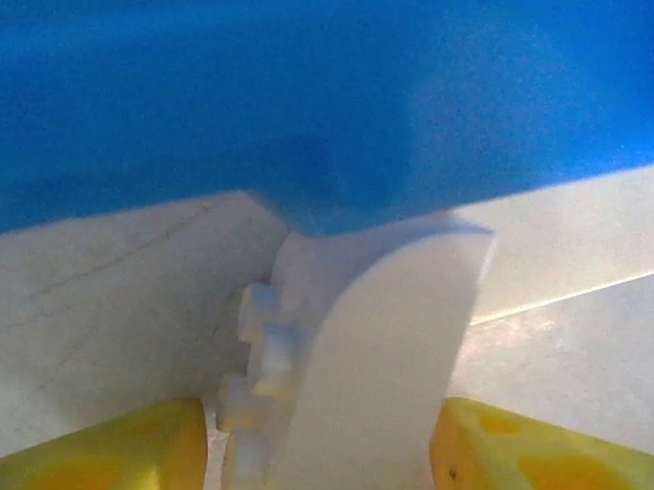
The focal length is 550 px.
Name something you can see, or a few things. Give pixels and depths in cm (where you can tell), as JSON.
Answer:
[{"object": "white brick", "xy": [370, 345], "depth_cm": 7.0}, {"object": "blue tray", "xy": [294, 54]}]

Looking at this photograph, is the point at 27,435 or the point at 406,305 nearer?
the point at 406,305

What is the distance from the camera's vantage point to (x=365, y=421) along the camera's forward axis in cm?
7.5

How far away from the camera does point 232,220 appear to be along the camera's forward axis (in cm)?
9.0

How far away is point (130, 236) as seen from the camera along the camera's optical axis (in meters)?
0.086

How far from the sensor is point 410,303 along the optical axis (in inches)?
2.66

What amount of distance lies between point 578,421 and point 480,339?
0.034m

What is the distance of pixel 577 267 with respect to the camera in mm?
91

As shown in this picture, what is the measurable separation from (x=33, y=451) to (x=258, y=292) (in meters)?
0.037

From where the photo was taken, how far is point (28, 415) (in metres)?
0.090

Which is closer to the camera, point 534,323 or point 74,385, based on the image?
point 74,385

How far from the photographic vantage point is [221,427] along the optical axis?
0.288 ft

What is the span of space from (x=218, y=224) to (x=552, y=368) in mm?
75

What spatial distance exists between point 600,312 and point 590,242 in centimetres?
3.0

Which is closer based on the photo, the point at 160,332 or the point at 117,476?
the point at 117,476

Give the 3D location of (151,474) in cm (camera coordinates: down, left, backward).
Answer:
(2.8, 2.1, -6.7)

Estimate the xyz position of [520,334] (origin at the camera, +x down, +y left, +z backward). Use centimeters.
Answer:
(1.8, -3.9, -11.0)

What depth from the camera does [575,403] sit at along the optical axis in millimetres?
119
